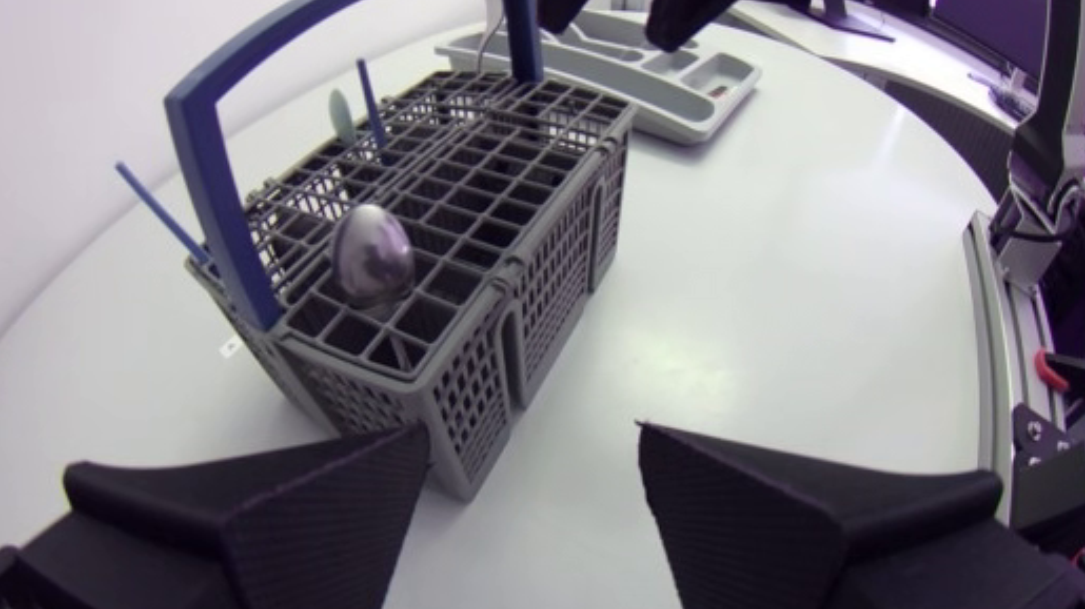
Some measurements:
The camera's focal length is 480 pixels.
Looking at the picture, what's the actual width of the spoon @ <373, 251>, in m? 0.026 m
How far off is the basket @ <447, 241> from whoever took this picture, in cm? 18.1 cm
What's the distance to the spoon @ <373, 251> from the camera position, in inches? 5.9 in
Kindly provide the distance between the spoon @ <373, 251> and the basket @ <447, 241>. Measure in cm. 3.8 cm
